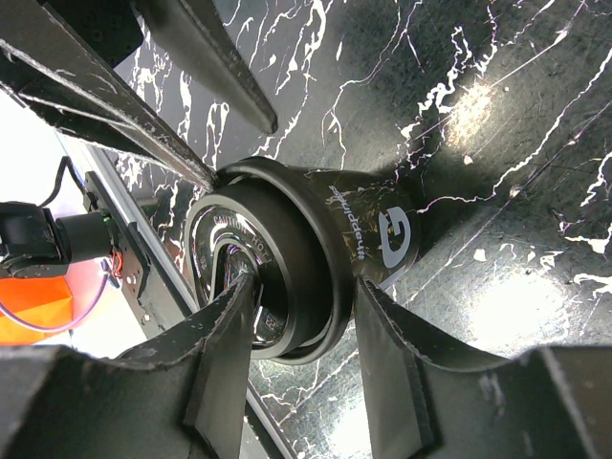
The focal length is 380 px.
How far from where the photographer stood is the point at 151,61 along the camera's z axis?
376mm

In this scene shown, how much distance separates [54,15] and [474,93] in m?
0.169

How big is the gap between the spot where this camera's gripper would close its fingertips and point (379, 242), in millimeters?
38

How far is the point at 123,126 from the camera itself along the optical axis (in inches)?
5.30

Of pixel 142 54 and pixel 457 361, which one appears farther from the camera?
pixel 142 54

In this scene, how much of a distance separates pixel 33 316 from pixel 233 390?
0.816 metres

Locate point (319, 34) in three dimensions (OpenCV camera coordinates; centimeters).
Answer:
(0.6, -12.3, 23.1)

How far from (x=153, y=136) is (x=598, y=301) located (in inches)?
7.60

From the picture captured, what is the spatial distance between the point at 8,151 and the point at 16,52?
73.2 centimetres

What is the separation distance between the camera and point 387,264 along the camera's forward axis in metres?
0.171

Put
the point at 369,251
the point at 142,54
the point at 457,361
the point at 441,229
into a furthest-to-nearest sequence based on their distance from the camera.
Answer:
1. the point at 142,54
2. the point at 441,229
3. the point at 369,251
4. the point at 457,361

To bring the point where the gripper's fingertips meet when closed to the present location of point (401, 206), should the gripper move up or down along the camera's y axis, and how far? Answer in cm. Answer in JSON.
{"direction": "up", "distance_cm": 3.3}

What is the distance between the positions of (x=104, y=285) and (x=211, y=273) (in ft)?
1.706

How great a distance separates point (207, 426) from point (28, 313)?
82.6cm

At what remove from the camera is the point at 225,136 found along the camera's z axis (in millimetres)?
316

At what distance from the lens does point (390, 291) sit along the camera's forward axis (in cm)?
23.2

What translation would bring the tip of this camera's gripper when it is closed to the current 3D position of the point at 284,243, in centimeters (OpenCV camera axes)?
(-0.7, -1.6, -2.0)

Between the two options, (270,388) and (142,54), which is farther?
(142,54)

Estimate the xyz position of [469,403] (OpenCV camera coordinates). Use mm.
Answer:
(21, 22, 49)

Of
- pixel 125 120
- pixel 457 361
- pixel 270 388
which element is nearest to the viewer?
pixel 457 361

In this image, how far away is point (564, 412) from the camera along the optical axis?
32 millimetres

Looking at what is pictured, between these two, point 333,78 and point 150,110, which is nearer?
point 150,110

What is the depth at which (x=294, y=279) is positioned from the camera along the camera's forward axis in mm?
129

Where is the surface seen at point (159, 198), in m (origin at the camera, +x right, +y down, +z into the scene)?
(-0.171, -0.040, 0.423)

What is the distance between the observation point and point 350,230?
14.6 cm

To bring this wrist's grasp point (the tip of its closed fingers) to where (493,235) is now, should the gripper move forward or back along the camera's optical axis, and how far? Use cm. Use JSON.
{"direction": "forward", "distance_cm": 3.5}

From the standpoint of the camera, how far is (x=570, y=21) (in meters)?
0.149
